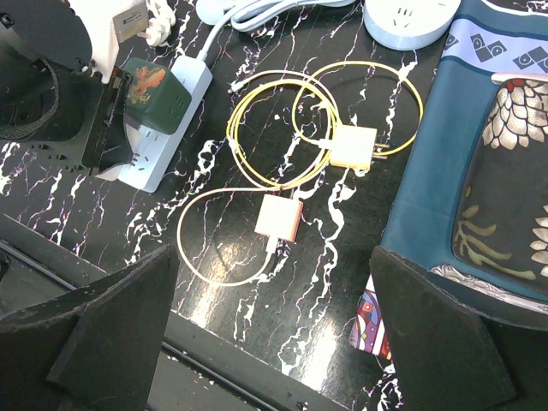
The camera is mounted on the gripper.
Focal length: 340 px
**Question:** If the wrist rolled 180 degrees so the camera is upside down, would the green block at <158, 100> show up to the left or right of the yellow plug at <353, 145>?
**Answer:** right

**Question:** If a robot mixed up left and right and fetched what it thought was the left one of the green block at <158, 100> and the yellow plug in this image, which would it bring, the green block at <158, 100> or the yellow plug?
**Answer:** the yellow plug

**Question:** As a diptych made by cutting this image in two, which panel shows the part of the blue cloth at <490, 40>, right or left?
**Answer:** right

